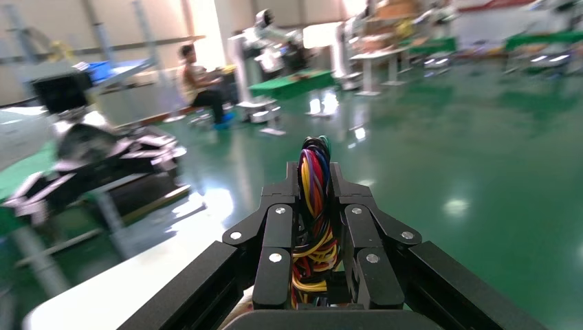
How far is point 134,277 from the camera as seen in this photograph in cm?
88.5

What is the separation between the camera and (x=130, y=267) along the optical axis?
93.0 cm

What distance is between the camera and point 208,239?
3.234ft
